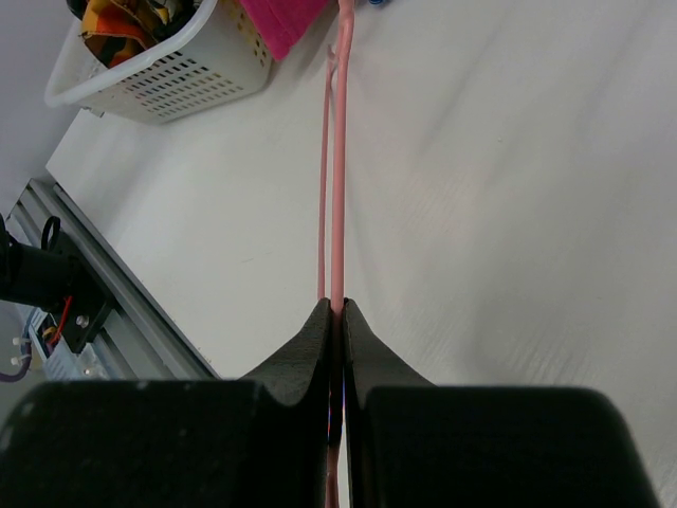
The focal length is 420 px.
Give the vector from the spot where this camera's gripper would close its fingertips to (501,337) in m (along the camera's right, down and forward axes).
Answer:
(0.085, 0.026, 0.069)

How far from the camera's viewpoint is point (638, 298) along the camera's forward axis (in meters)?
0.192

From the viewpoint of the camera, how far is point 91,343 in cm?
41.7

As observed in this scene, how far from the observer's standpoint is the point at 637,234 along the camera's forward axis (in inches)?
7.89

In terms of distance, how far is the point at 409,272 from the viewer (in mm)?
259

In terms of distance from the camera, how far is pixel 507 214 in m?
0.238

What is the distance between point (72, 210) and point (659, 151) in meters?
0.633

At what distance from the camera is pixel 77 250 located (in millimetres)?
485

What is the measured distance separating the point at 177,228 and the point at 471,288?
0.297 m

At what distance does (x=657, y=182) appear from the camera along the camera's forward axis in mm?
203

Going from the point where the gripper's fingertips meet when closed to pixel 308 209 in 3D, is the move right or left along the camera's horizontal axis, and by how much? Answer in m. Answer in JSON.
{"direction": "left", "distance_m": 0.026}

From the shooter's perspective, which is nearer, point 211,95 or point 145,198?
point 211,95

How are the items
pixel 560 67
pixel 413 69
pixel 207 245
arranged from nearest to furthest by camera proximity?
pixel 560 67 → pixel 413 69 → pixel 207 245

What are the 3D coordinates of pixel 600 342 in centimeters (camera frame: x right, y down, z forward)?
(12.2, 4.1, 19.5)

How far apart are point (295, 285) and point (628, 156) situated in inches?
8.58

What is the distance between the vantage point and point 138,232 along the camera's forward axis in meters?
0.443

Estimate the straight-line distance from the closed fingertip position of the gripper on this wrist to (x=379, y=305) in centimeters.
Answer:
11.7

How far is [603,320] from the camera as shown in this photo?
0.197 m

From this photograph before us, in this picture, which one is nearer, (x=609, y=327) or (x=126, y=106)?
(x=609, y=327)

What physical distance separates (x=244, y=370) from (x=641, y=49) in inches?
12.55

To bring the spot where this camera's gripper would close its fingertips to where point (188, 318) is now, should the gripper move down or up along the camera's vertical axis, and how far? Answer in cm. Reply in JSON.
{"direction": "down", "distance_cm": 3.6}

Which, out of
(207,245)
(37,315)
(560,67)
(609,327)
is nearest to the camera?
(609,327)

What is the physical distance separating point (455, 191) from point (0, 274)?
1.399 ft

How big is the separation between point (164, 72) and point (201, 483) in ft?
1.297

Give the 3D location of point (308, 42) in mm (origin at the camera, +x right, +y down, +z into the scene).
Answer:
(-33, -201, 387)

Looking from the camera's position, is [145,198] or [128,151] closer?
[145,198]

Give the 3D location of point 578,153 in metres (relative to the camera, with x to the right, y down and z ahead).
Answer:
(0.130, -0.057, 0.227)
